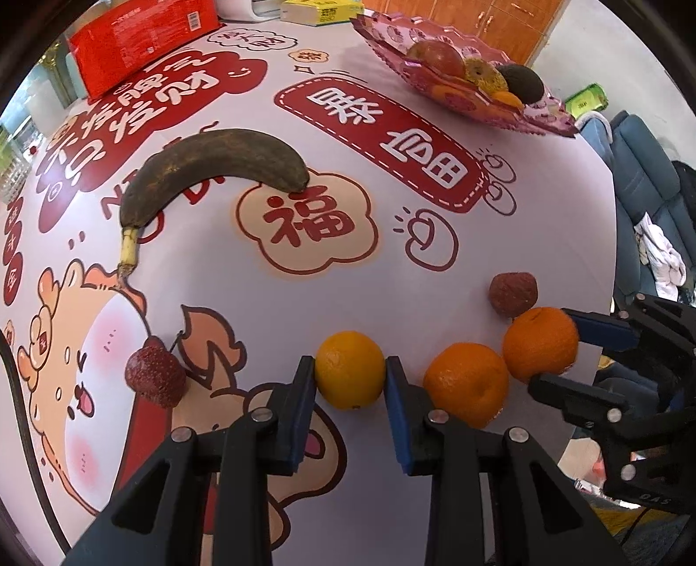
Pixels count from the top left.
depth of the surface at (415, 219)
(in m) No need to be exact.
0.17

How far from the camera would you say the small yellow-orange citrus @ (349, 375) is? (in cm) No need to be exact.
10

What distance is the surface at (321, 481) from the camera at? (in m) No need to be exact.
0.11

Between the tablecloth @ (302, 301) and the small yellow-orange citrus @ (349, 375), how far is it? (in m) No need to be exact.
0.05

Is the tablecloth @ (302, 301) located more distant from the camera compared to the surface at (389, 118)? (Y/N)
N

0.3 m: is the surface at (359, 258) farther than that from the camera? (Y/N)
N

